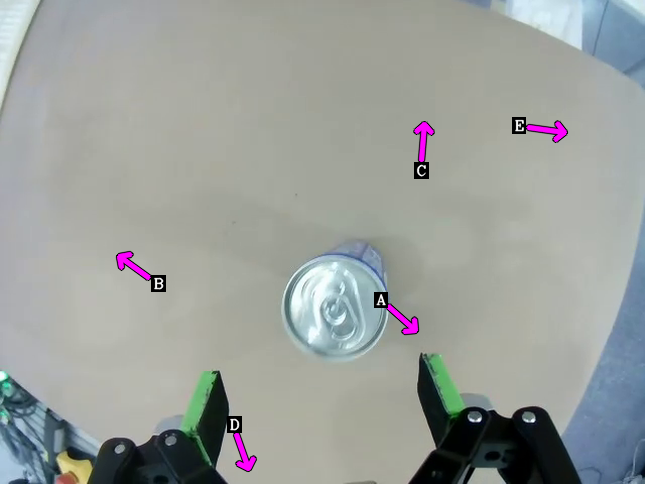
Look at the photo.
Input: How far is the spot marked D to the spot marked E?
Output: 461 mm
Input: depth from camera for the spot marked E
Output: 240 mm
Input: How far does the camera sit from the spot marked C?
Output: 277 mm
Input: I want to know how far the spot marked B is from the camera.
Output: 395 mm
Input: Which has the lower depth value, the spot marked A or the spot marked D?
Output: the spot marked A
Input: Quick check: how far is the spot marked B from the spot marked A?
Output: 339 mm
